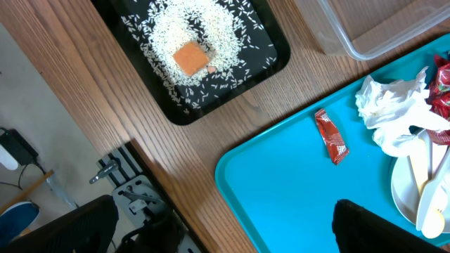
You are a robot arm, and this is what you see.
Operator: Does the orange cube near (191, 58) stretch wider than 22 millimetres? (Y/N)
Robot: Y.
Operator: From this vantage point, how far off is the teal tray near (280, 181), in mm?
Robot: 366 millimetres from the camera.
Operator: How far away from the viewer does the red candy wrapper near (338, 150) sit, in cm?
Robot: Around 33.2 centimetres.
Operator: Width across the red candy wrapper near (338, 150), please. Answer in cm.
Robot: About 2.3 centimetres across.
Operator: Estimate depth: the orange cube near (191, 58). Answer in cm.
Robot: That's 30.5 centimetres.
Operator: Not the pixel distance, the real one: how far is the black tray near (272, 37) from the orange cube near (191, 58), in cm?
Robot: roughly 11.6 centimetres
